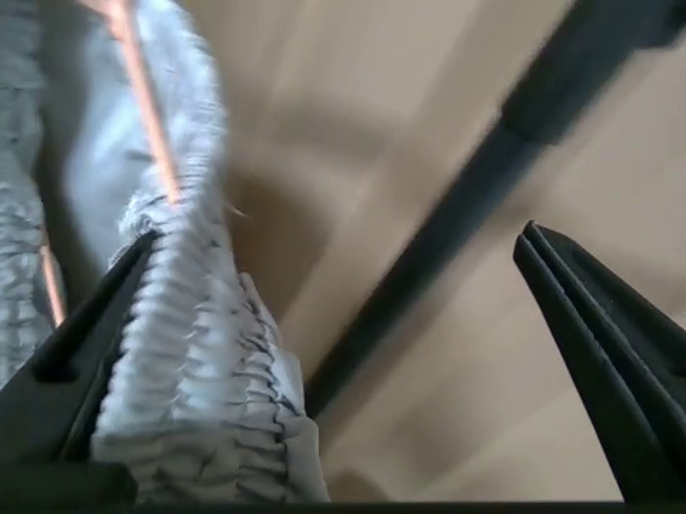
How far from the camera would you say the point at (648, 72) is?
~320 millimeters
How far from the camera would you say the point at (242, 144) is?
~415 millimeters
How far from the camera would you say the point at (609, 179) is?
~387 millimeters
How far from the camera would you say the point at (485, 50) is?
~322 millimeters
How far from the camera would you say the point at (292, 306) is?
~580 millimeters
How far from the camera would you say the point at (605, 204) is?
~408 millimeters
